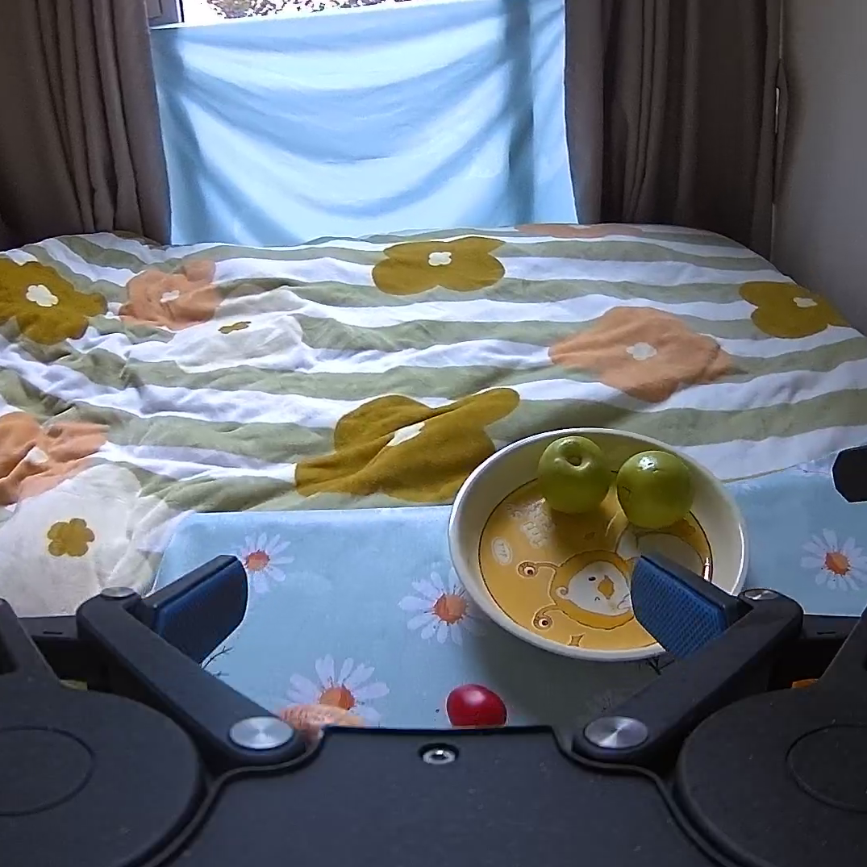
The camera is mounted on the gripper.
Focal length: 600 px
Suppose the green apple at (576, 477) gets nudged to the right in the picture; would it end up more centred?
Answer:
No
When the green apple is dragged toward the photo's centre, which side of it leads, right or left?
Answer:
Left
